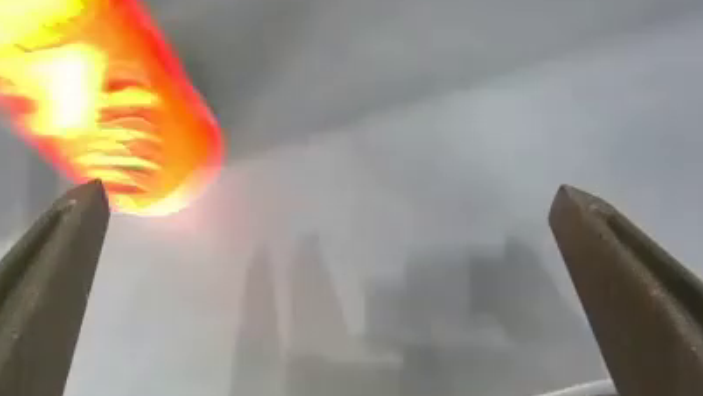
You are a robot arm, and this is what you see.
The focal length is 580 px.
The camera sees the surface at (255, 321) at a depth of 22.6 cm.
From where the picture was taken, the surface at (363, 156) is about 26.2 cm away.
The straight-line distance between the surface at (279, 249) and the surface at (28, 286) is 16.0 cm.
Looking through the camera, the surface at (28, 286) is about 8.5 cm away.
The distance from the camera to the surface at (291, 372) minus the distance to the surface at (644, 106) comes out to -3.8 cm.
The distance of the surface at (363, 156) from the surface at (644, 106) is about 11.6 cm.
